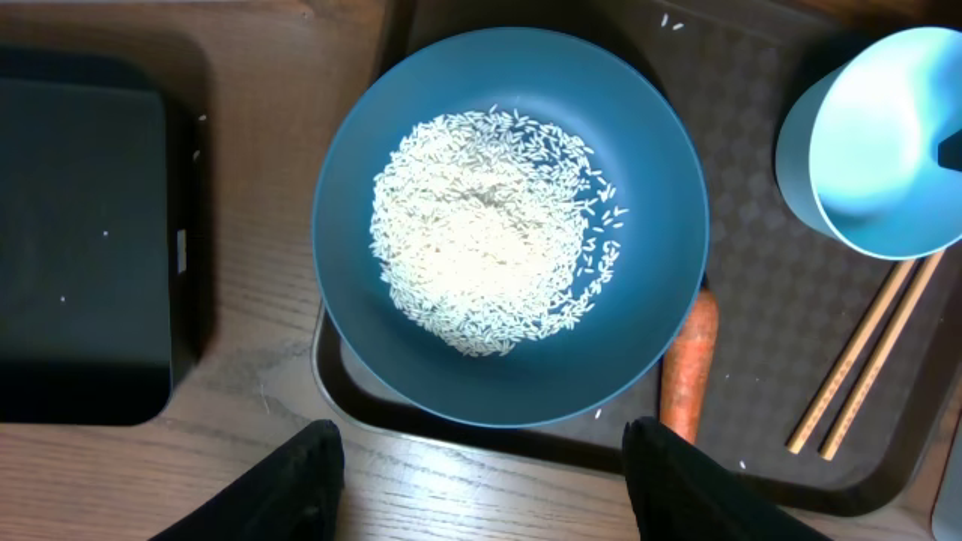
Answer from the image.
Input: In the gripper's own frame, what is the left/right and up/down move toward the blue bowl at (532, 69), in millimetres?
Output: 26 millimetres right; 54 millimetres up
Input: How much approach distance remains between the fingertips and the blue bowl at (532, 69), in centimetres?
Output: ~20.8 centimetres
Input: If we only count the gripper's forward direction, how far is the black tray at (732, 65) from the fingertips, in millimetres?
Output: ~242 millimetres
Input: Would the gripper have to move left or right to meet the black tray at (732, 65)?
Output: right
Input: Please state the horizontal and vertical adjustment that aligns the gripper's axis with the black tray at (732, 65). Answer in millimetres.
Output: 147 millimetres right; 55 millimetres up
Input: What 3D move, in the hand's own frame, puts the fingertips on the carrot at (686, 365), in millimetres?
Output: 121 millimetres right; 108 millimetres down; 167 millimetres forward
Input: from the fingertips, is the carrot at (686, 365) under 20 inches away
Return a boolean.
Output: true
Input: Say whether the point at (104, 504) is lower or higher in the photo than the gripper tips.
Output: lower
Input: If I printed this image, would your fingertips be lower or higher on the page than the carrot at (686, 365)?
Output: lower
